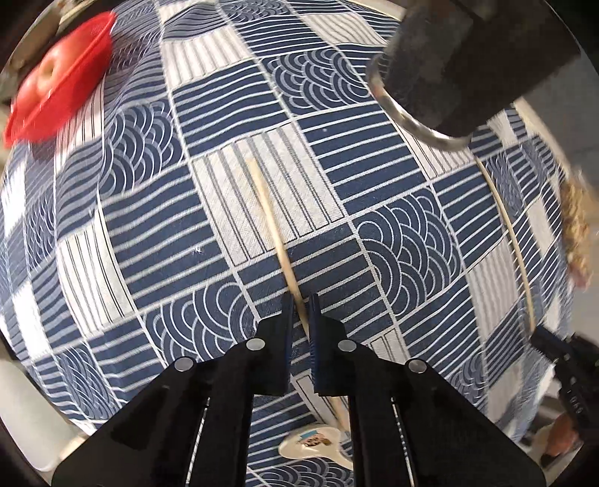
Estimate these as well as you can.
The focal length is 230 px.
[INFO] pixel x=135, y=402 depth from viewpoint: 0.044 meters
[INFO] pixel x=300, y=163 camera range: 0.137 meters
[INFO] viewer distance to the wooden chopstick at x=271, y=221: 0.132 meters
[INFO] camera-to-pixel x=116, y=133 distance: 0.123 meters
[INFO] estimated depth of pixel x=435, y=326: 0.137 meters
